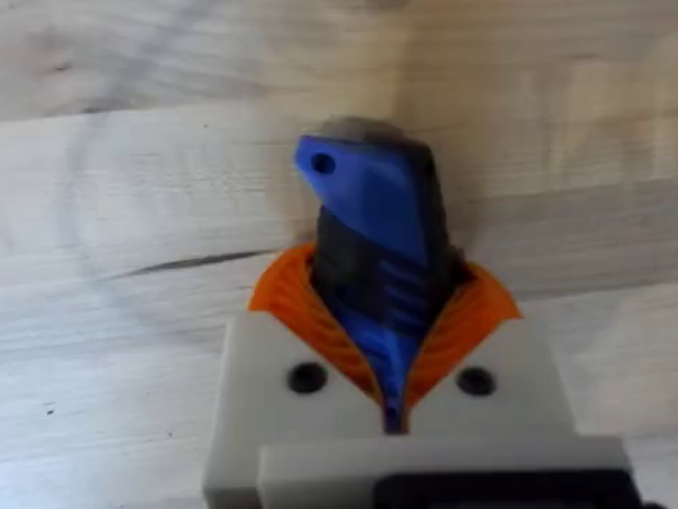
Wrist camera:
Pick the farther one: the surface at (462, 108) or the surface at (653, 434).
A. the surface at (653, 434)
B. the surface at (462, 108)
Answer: A
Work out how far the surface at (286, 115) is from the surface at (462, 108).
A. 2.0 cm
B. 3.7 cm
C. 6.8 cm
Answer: C
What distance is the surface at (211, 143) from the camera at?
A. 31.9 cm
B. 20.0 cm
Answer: B
